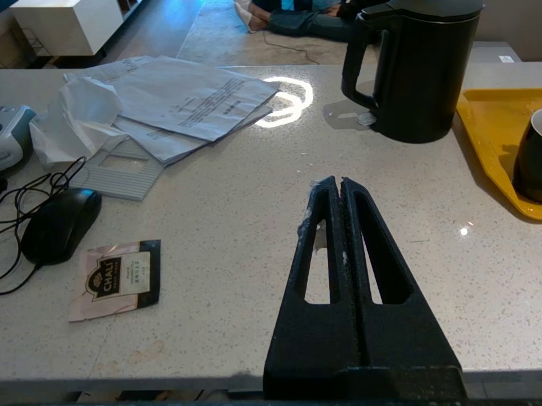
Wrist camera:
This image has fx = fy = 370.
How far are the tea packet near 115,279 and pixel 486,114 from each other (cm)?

about 60.6 cm

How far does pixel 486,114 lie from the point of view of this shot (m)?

about 0.584 m

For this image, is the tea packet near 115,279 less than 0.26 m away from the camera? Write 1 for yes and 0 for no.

0

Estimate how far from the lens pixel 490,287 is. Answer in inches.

about 14.8 in

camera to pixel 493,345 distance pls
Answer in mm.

about 336 mm

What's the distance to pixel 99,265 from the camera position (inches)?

about 17.2 in

